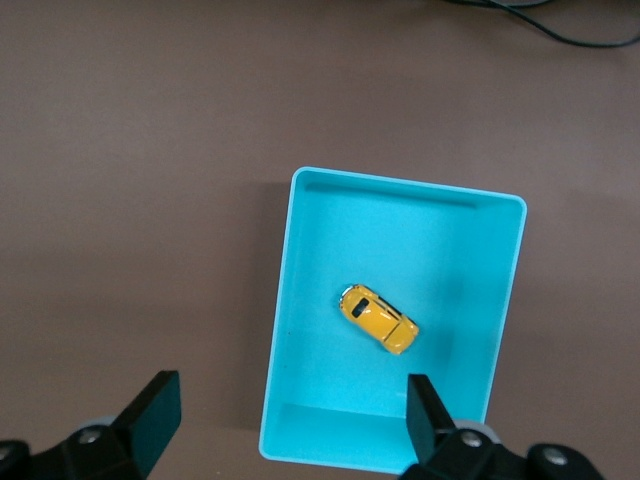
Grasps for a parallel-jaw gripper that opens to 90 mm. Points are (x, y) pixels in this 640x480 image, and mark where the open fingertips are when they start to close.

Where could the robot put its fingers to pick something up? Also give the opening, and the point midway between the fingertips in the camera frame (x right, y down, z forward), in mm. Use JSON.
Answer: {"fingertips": [[360, 332], [391, 294]], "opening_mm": 64, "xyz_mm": [69, 92, 495]}

